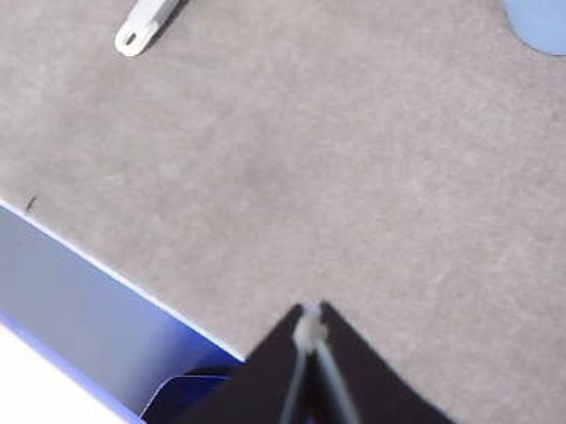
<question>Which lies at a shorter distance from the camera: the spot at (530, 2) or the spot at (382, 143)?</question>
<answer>spot at (530, 2)</answer>
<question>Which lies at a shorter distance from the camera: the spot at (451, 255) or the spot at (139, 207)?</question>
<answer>spot at (451, 255)</answer>
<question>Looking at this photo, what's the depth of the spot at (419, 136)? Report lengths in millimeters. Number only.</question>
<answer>342</answer>
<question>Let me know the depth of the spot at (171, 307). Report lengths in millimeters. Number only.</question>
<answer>355</answer>
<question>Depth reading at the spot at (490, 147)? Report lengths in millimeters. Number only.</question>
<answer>330</answer>
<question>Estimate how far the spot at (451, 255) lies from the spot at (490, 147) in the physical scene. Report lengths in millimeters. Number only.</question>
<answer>55</answer>
